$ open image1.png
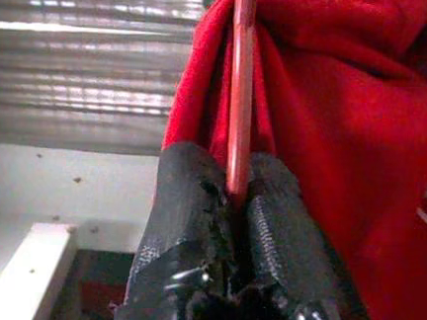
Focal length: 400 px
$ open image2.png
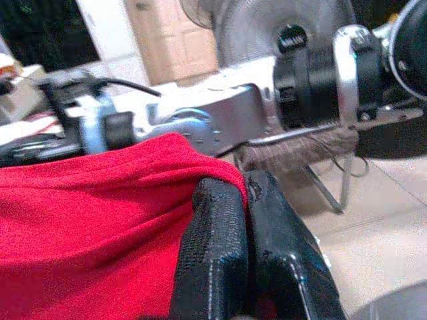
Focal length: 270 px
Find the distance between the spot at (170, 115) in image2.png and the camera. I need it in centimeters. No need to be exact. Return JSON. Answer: {"answer_cm": 22}
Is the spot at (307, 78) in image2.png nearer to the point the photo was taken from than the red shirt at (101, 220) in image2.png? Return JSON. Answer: {"answer": false}
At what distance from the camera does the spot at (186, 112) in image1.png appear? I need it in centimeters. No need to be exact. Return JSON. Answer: {"answer_cm": 11}
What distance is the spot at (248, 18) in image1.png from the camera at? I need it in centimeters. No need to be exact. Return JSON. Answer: {"answer_cm": 10}
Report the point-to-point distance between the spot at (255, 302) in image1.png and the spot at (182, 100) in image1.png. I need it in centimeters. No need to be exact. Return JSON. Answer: {"answer_cm": 6}
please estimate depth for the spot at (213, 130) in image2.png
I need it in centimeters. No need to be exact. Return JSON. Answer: {"answer_cm": 22}
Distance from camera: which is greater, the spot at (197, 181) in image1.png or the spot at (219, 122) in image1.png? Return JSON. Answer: {"answer": "spot at (219, 122) in image1.png"}
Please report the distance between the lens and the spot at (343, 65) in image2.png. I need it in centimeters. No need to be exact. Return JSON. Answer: {"answer_cm": 19}
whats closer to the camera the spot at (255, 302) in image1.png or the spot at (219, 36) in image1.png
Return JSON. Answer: {"answer": "spot at (255, 302) in image1.png"}
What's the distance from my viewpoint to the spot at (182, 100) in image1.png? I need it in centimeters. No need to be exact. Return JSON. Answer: {"answer_cm": 11}
